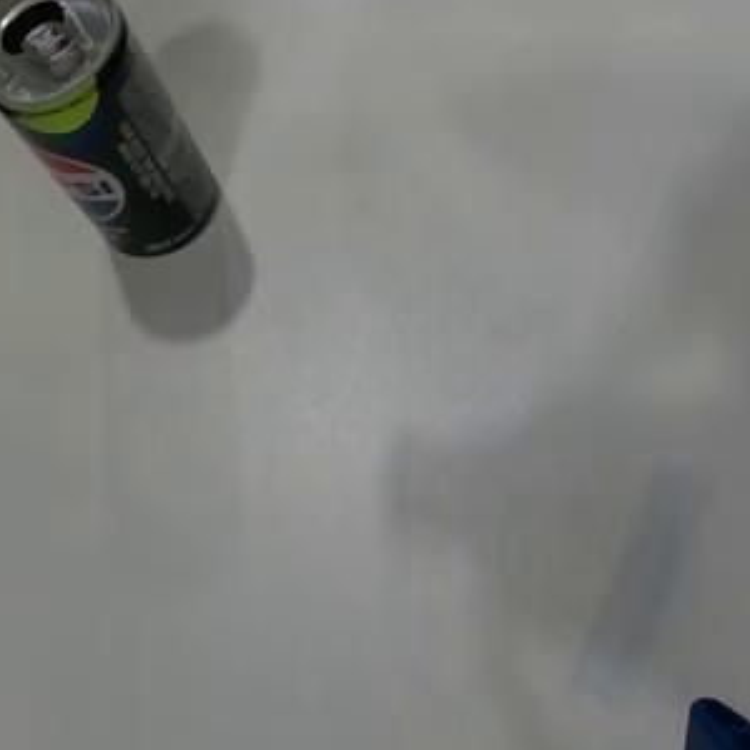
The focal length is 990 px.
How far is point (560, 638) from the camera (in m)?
0.326
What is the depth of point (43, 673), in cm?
35.9
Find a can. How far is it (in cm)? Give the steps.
Position in the image: (96, 111)
Endpoints: (37, 153), (159, 79)
Span in the image = sqrt((159 - 37)^2 + (153 - 79)^2) = 143 px
Real span ≈ 4.9 cm
Distance from the camera = focal length * real span / span in the image = 990 * 4.9 / 143 = 33.9 cm
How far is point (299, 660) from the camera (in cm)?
34.2
